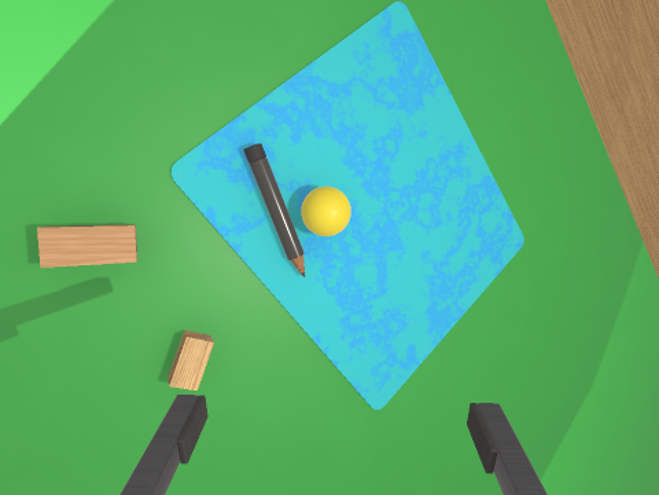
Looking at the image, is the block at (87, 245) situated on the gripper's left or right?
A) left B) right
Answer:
A) left
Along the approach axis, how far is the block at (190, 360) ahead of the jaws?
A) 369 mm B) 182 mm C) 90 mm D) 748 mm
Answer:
B) 182 mm
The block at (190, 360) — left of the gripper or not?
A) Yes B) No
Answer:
A) Yes
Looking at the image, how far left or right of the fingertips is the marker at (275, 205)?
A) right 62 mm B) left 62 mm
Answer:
B) left 62 mm
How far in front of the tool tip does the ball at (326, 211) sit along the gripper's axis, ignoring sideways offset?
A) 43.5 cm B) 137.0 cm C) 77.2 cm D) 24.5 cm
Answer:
D) 24.5 cm
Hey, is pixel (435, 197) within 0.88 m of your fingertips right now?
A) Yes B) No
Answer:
A) Yes
